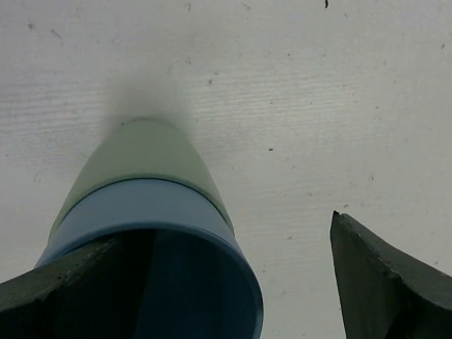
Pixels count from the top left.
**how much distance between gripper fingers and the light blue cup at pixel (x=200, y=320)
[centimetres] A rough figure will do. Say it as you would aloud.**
Four centimetres.

